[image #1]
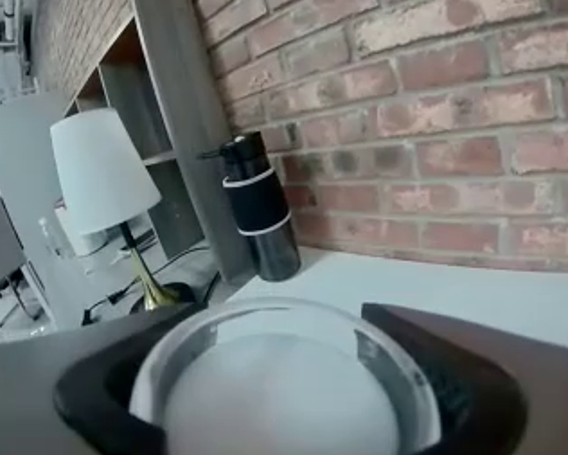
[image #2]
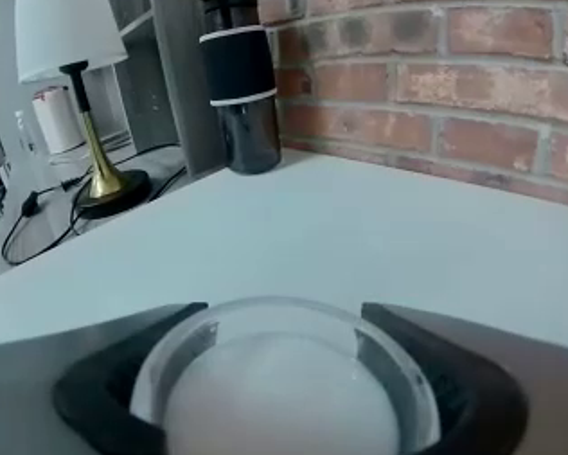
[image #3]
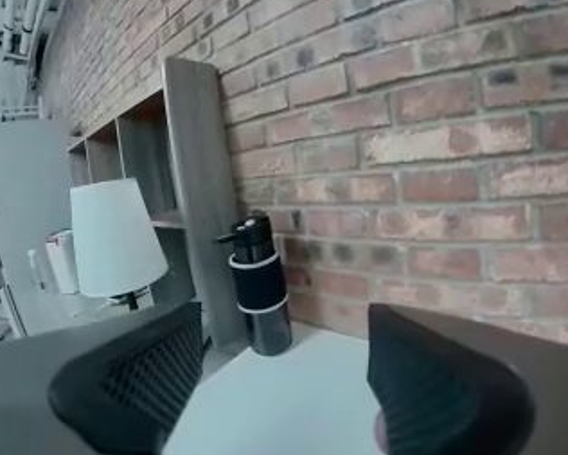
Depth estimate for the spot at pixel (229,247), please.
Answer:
59 cm
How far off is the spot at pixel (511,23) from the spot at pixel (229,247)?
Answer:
62 cm
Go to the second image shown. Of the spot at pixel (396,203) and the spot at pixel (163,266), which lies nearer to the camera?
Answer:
the spot at pixel (163,266)
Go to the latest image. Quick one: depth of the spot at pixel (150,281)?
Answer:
42 cm
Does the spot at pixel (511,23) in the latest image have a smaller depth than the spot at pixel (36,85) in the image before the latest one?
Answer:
yes
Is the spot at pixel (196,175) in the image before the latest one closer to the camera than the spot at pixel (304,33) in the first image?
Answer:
no
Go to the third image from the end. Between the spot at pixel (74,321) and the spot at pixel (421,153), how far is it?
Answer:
76 cm
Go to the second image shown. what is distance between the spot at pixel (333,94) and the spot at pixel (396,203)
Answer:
18 cm
